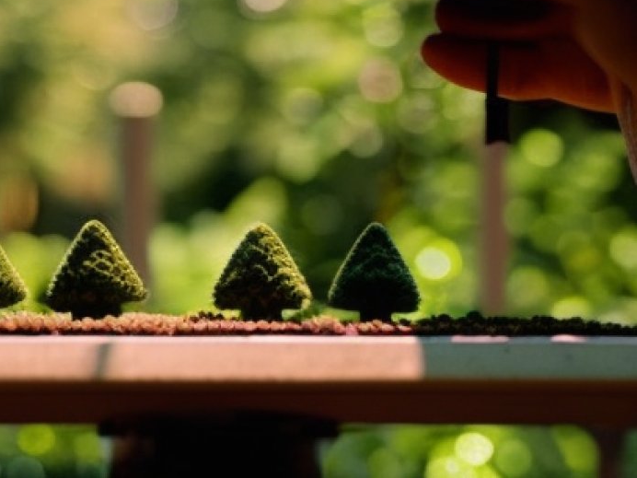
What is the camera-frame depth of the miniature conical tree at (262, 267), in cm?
106.5
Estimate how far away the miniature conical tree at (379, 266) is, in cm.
107.9
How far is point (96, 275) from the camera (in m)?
1.07
